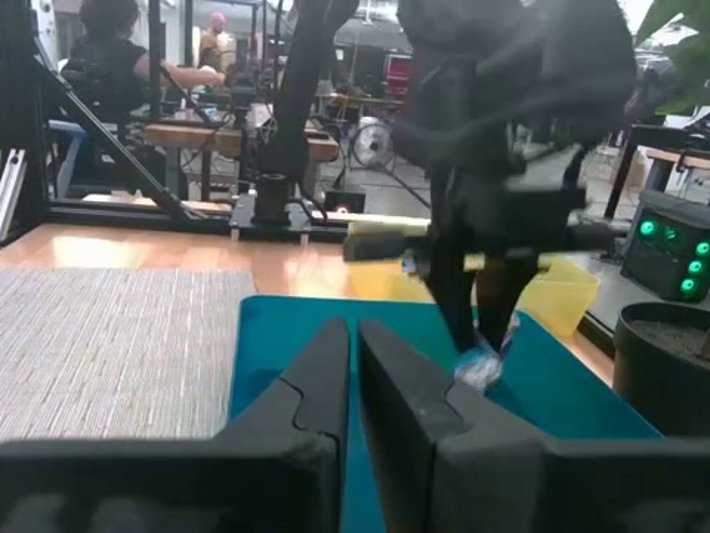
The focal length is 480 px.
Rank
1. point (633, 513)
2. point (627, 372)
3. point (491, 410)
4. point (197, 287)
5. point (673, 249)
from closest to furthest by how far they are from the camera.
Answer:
point (633, 513)
point (491, 410)
point (627, 372)
point (197, 287)
point (673, 249)

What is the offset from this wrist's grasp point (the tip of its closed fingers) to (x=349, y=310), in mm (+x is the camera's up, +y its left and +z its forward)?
(-18, 6, 296)

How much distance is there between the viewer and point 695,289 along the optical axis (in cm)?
315.7

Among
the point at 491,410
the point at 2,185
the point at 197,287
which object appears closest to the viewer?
the point at 491,410

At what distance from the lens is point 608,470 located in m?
0.036

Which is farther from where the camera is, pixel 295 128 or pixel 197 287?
pixel 295 128

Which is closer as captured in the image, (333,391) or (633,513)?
(633,513)

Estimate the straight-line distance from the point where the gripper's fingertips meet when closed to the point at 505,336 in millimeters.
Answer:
258

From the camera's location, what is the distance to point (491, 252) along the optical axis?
0.327m

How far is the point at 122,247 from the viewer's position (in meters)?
0.633

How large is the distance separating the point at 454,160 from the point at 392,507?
0.269 metres

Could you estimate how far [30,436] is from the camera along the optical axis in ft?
0.984

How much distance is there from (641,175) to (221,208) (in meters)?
3.899

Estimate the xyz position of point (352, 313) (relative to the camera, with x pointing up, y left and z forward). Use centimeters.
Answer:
(-3.9, 0.3, 40.7)

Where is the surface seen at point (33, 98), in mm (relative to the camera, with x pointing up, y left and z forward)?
(236, 452, 627)

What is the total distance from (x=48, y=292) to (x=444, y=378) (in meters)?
0.537

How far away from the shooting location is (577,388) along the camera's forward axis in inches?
14.12

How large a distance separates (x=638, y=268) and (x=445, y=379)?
383.8cm

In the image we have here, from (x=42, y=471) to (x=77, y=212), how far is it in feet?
2.571

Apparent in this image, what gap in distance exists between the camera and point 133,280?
540 mm

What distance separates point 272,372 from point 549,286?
302mm

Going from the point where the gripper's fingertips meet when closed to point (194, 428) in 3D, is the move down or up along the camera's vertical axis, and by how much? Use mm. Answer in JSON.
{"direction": "down", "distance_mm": 97}

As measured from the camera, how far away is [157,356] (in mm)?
407

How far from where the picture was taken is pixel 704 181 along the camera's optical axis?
3650 millimetres

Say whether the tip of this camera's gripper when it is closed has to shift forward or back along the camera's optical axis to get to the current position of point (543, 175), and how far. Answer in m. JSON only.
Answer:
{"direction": "forward", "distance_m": 0.183}

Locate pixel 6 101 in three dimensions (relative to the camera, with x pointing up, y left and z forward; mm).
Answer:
(230, 486, 619)

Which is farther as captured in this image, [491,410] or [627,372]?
[627,372]
